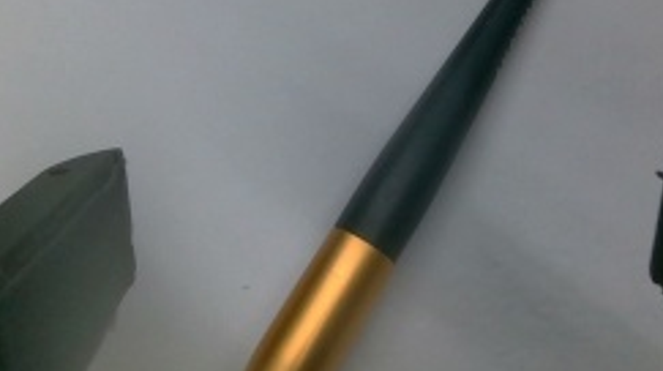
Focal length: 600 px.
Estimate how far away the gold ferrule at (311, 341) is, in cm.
12.6
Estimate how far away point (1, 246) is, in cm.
6.6
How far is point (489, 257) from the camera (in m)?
0.144
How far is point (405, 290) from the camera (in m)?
0.144
